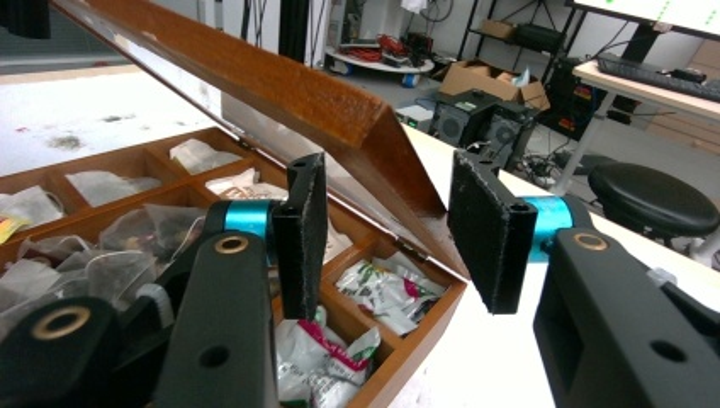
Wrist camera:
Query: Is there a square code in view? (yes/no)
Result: no
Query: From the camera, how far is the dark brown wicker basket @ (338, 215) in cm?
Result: not in this picture
Query: Taking depth into account, what's the distance between the point at (486, 109) and the tea sachets @ (374, 294) in cm?
Result: roughly 161.5 cm
